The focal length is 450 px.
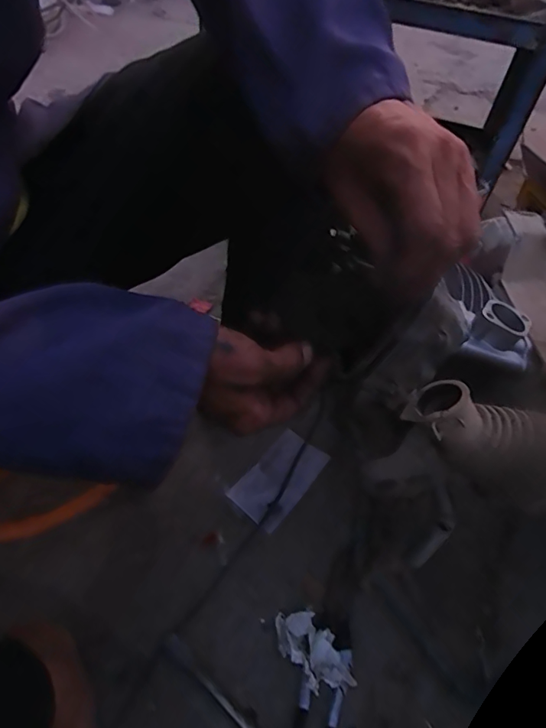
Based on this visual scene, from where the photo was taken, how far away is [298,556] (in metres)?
0.54

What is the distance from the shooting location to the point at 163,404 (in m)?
0.26

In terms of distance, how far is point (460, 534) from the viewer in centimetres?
56.3

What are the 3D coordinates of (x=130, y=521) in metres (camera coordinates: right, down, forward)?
(-0.178, 0.196, 0.568)

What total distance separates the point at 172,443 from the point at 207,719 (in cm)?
33.5

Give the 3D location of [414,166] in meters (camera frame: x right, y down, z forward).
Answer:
(0.074, -0.103, 0.237)

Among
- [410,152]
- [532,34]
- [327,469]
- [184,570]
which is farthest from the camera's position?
[532,34]

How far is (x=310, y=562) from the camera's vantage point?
0.53 metres

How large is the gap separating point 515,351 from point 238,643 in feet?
1.31

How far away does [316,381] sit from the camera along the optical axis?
34.8 centimetres

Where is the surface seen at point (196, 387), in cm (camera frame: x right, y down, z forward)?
(-4.6, 1.4, 27.4)

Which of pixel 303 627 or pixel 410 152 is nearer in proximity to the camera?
pixel 410 152

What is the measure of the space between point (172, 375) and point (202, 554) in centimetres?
35.4

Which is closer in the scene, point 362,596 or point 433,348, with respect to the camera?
point 433,348

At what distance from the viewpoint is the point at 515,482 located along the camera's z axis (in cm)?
27.2

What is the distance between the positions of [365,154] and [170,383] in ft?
0.56

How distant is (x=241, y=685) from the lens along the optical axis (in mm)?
452

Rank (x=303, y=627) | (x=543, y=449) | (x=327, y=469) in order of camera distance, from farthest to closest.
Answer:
(x=327, y=469), (x=303, y=627), (x=543, y=449)

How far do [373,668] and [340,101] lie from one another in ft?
1.69

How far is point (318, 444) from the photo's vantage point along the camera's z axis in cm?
65.4

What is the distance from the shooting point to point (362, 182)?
0.854 ft

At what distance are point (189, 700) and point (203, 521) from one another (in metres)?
0.18

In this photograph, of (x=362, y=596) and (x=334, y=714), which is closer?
(x=334, y=714)
